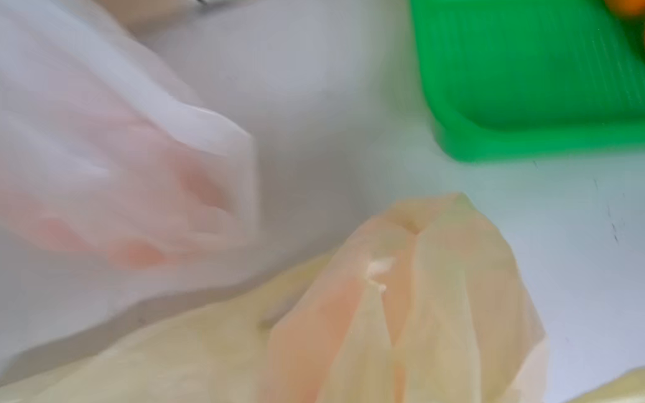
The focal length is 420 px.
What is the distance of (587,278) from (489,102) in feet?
0.643

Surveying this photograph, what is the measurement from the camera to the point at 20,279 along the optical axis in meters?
0.390

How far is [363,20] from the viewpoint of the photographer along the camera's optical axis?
0.490 metres

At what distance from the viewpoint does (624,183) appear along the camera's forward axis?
16.02 inches

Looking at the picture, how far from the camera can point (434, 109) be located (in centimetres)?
36.8

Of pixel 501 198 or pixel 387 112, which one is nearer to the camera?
pixel 501 198

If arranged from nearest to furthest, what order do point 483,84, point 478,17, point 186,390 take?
point 186,390 → point 483,84 → point 478,17

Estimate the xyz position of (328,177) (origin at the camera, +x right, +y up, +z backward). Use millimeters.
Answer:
(8, 20, -419)

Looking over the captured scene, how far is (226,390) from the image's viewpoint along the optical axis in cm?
34.6

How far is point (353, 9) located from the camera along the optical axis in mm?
496

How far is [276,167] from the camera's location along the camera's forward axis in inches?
16.74

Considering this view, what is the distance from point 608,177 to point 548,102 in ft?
0.319

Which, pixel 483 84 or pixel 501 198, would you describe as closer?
pixel 501 198

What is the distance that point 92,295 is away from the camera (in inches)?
15.02

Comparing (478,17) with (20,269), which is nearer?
(20,269)

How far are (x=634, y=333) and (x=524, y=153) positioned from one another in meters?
0.191

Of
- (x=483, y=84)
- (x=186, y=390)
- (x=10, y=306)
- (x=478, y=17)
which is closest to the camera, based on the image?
(x=186, y=390)

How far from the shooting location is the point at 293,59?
47.3 centimetres

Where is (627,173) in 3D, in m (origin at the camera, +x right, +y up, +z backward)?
(0.319, 0.028, -0.411)

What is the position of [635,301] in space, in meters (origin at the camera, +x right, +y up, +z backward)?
(0.301, -0.089, -0.360)

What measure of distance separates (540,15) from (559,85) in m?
0.088

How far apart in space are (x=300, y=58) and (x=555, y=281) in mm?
338

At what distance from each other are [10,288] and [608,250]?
554 millimetres
